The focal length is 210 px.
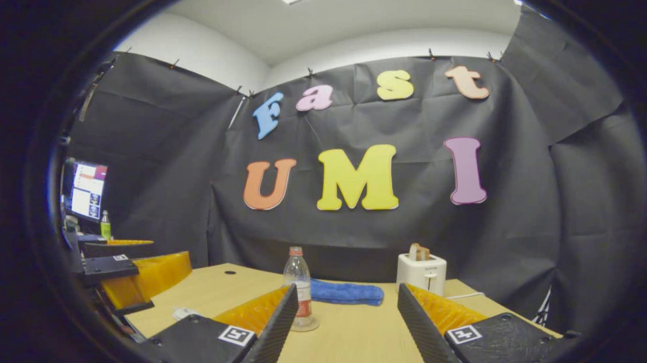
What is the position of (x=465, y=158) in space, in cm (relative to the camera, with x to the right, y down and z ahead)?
(55.4, -12.0, 64.6)

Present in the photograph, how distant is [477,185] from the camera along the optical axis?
0.591m

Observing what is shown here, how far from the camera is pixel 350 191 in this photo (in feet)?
2.814

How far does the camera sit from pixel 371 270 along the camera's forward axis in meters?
0.714

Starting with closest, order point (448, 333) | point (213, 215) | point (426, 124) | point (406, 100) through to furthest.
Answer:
point (448, 333) < point (426, 124) < point (406, 100) < point (213, 215)

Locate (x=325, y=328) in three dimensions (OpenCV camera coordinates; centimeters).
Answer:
(-1.1, 39.9, 36.1)

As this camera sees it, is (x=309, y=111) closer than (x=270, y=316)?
No

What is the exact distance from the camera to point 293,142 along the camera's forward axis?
114.3 centimetres

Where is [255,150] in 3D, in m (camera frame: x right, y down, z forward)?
(-0.452, -0.239, 1.264)

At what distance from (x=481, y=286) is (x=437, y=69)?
135.4 centimetres

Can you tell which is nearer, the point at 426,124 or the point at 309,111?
the point at 426,124

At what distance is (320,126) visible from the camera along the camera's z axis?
109.3 cm

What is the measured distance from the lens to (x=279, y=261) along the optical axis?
889 millimetres

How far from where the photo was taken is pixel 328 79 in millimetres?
1280

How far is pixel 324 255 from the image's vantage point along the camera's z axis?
80.6 cm

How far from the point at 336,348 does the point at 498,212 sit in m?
0.735

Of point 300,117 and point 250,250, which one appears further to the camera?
point 300,117

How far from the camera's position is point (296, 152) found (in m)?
1.100

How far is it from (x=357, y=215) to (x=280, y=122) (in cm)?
89.8

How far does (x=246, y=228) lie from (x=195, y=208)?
0.438 metres

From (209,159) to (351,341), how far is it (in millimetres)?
1462

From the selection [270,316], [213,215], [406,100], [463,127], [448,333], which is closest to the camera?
[448,333]

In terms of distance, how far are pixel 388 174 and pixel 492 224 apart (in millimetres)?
491
